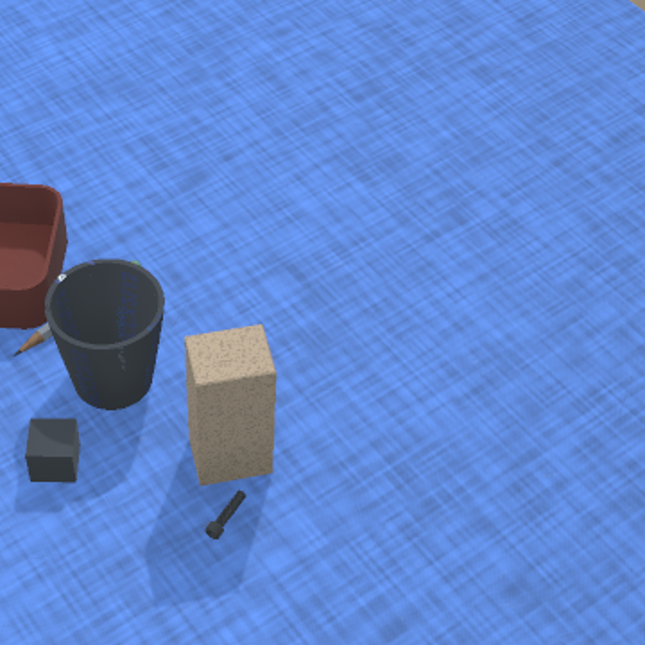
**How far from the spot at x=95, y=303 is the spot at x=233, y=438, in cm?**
12.9

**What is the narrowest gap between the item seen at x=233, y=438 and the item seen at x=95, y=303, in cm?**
3.1

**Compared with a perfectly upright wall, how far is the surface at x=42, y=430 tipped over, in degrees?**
90

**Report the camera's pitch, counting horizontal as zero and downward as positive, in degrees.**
50

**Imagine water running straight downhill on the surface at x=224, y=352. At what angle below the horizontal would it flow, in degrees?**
0

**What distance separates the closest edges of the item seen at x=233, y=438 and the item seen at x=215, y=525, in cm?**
1.0

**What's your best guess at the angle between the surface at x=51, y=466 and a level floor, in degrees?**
90

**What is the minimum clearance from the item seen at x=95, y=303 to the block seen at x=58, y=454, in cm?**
2.3

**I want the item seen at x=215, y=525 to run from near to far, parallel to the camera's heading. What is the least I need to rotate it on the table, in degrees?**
27

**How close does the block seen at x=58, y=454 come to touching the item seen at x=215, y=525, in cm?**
8.2

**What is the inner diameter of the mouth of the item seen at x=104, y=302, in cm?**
6.1

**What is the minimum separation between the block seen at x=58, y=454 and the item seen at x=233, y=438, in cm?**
6.4

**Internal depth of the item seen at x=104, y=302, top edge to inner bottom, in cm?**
6.8

